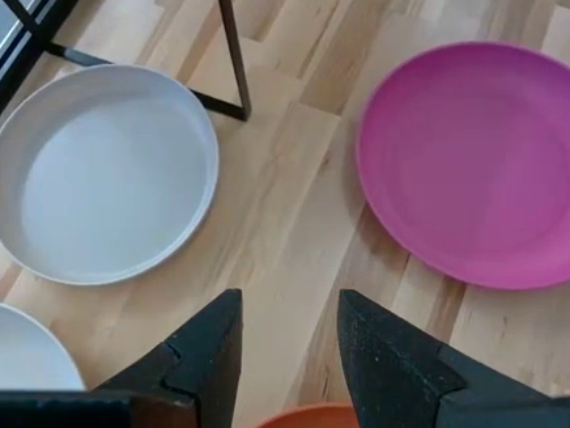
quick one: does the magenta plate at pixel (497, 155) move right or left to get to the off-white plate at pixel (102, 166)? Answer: Left.
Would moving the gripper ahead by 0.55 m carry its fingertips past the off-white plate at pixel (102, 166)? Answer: Yes.
